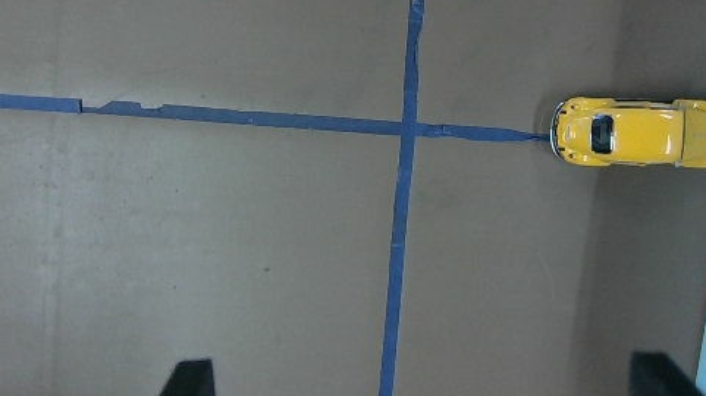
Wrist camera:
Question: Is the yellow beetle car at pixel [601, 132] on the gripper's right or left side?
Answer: The yellow beetle car at pixel [601, 132]? right.

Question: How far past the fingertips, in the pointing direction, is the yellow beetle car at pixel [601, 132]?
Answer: About 0.305 m along the axis.

